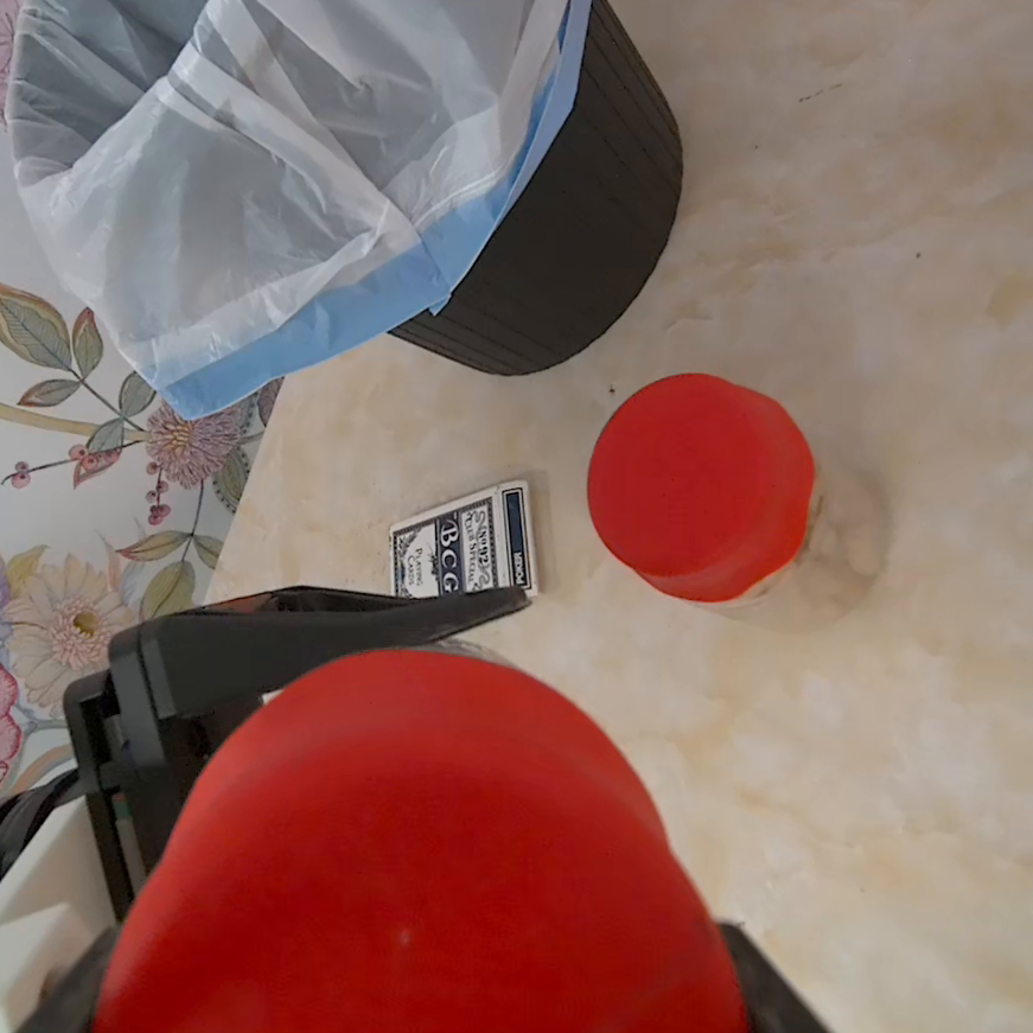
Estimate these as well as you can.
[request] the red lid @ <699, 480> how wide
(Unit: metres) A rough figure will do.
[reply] 0.07 m
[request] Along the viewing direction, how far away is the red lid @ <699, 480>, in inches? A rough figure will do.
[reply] 10 in
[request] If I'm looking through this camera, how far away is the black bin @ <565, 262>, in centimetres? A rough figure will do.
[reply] 39 cm
